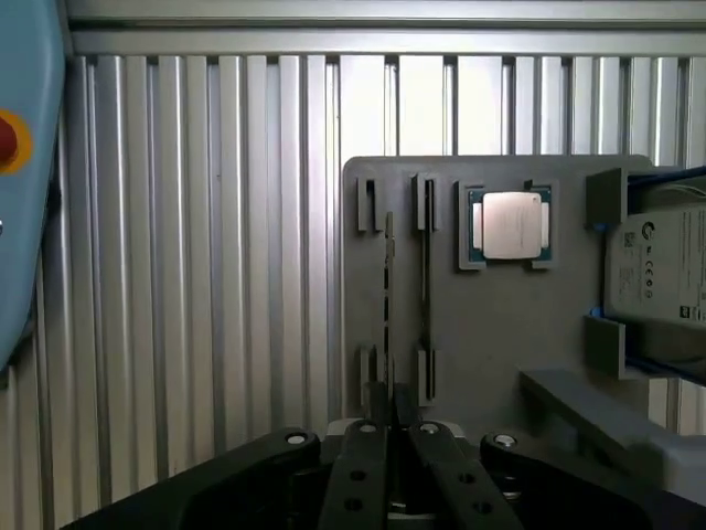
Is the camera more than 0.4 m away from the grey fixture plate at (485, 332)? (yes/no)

No

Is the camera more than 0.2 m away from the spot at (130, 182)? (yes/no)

Yes

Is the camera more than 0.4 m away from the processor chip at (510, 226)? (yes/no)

No

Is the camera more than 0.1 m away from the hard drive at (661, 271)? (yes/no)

Yes

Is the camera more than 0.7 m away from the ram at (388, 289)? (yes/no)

No

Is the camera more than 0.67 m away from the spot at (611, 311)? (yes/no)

No

